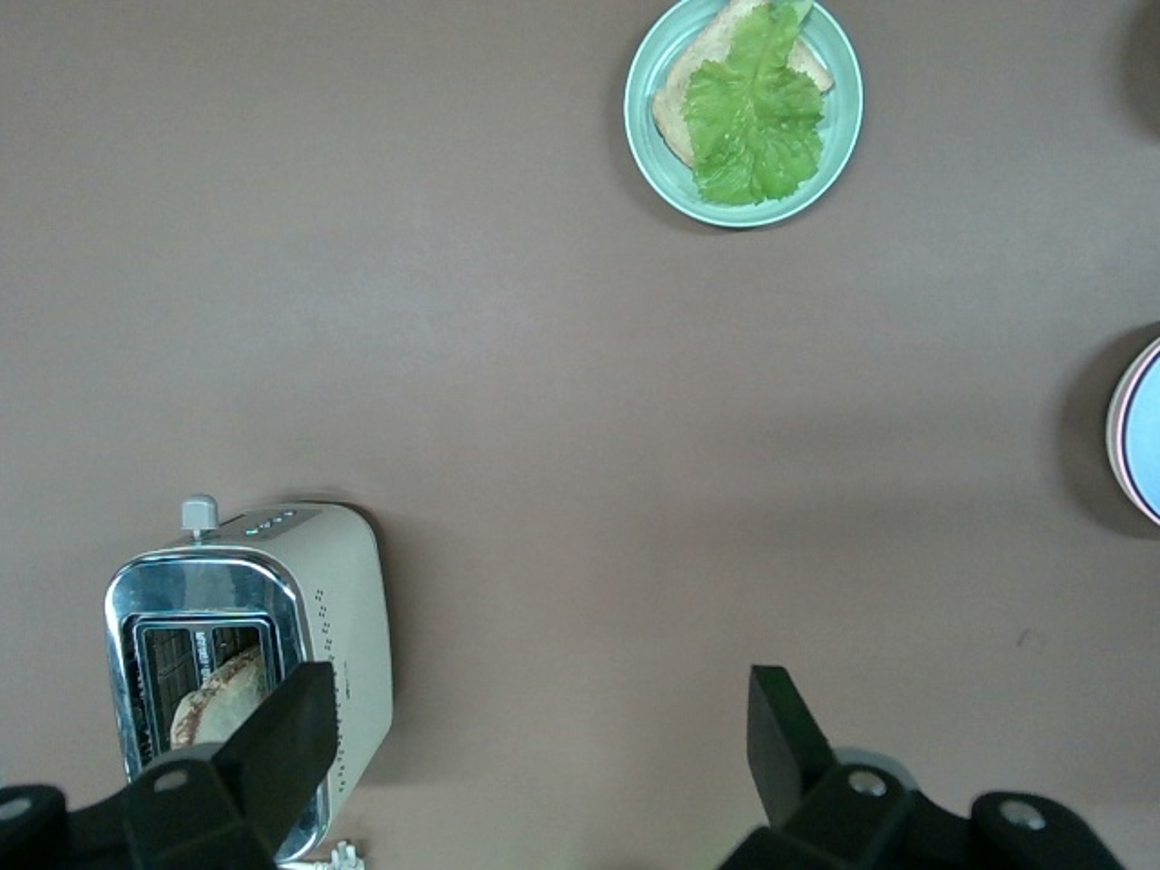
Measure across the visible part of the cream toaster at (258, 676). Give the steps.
True size ≈ 21.9 cm
Edges: (113, 685), (390, 669)
Apparent size = √((390 - 113)² + (685 - 669)²) = 277 px
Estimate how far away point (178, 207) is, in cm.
64.2
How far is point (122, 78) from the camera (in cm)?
62.9
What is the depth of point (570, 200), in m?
0.62
